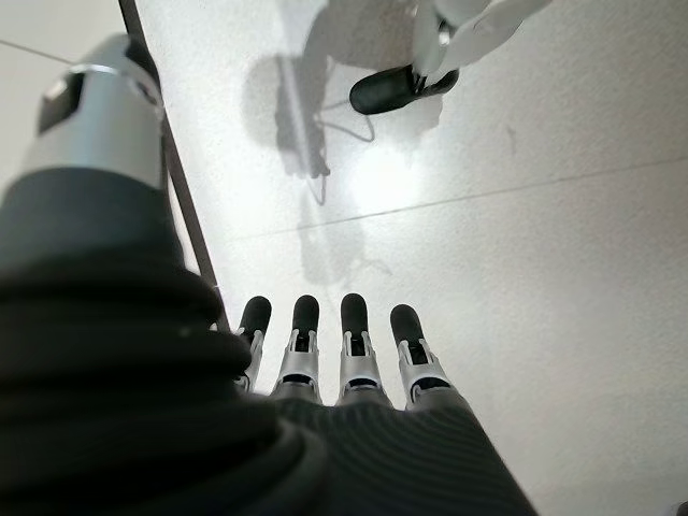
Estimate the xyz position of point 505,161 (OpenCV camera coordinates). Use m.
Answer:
(0.335, -0.173, 0.569)

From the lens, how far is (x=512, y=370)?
0.686 m

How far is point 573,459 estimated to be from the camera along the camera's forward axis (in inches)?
29.19

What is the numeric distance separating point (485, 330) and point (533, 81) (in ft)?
1.519

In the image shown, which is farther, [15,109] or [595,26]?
[595,26]

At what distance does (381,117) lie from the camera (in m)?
0.563

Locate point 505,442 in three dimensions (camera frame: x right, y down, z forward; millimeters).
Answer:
(439, 425, 742)

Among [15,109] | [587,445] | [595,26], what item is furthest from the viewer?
[587,445]

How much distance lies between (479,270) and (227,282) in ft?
1.681

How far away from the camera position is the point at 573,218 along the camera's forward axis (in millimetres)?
586

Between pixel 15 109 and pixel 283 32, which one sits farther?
pixel 283 32

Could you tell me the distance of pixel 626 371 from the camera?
66.7 centimetres

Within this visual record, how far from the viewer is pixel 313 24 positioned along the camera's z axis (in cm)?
52.4

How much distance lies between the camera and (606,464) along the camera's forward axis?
2.433 ft

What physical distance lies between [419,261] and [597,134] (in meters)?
0.360

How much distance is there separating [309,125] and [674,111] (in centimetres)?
61.4

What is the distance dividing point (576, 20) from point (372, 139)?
1.175ft

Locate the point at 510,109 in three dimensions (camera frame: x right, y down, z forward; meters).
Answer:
(0.328, -0.255, 0.544)

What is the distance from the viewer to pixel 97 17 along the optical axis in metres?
0.425

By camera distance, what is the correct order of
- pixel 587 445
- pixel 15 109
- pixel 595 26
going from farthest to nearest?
pixel 587 445
pixel 595 26
pixel 15 109

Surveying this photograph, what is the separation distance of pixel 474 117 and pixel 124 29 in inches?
22.60

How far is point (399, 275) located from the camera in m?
0.645
